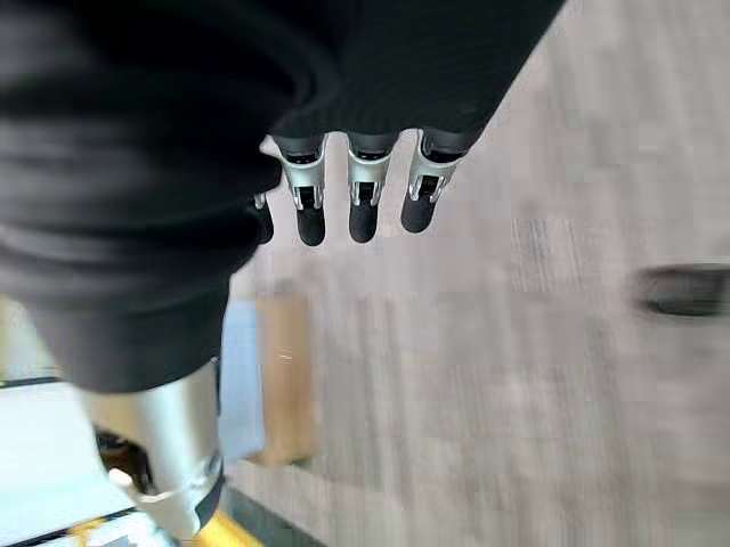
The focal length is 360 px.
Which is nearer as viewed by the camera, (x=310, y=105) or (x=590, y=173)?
(x=310, y=105)

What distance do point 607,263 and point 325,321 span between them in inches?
27.62

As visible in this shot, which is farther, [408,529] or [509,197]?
[408,529]

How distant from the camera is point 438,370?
2.483ft

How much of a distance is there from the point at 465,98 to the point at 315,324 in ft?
3.382

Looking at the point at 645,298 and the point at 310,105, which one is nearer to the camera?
the point at 310,105

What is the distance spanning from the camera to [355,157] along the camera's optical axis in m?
0.138

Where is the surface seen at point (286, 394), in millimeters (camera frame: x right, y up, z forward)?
(-169, -288, 997)

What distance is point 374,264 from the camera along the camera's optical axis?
887mm

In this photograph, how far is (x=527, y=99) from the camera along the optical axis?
59.3 cm

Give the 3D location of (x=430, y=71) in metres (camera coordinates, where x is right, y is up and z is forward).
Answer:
(0.015, 0.040, 0.066)

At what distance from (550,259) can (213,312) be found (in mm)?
622

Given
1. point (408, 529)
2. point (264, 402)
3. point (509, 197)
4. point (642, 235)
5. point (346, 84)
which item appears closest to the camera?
point (346, 84)

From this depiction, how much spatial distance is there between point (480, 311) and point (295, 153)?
2.018ft

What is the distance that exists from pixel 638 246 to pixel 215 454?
1.975 ft

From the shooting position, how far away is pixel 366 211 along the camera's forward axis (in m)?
0.177

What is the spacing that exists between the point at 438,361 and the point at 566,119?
481mm

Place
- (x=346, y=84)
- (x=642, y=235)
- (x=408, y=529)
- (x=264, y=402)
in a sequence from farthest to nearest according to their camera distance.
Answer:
(x=264, y=402) > (x=408, y=529) > (x=642, y=235) > (x=346, y=84)

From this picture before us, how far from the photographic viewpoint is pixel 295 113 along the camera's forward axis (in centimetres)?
6.7

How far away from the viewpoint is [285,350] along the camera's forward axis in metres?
1.000

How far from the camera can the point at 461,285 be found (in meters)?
0.703

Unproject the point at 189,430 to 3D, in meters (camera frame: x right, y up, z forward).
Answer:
(-0.033, -0.029, 0.074)

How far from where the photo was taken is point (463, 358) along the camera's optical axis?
0.710 m
